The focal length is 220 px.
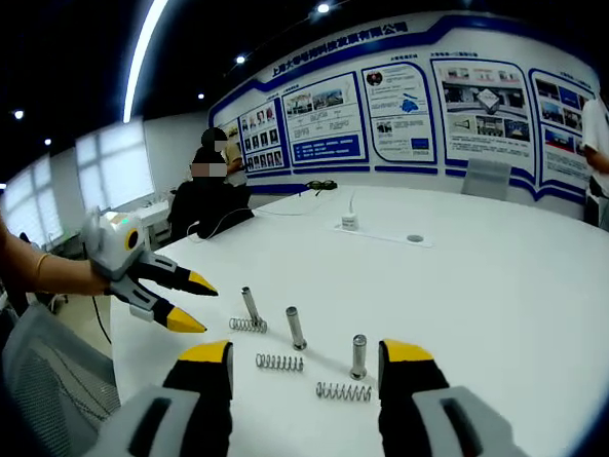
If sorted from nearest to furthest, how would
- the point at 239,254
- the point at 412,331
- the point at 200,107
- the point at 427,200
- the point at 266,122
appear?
1. the point at 412,331
2. the point at 239,254
3. the point at 427,200
4. the point at 266,122
5. the point at 200,107

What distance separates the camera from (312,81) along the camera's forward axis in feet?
7.379

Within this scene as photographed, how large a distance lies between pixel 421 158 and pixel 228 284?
82.28 inches

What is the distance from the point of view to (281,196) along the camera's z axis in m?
3.456

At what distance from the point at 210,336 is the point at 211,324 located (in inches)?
1.08

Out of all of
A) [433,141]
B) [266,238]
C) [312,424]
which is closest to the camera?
[312,424]

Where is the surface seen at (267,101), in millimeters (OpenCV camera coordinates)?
(-565, -1958, 2862)

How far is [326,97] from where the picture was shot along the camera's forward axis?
223.1 cm

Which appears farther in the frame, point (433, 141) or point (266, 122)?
point (266, 122)

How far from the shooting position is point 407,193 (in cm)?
85.9

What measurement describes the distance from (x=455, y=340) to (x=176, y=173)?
499.4 centimetres

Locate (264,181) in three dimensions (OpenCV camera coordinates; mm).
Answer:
(-686, -816, 3608)

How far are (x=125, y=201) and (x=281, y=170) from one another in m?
3.305

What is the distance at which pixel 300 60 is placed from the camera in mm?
2211

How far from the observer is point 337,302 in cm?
29.3

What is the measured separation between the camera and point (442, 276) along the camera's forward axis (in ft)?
0.978

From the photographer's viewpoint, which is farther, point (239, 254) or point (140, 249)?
point (239, 254)

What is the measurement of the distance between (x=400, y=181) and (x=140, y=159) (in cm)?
467.4

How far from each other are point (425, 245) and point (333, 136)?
7.563 feet

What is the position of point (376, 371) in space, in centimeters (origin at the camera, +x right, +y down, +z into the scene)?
(7.3, 14.3, 17.4)

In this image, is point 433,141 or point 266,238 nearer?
point 266,238

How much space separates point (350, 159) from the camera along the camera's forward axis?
7.802 feet

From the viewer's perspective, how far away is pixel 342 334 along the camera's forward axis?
0.234 m
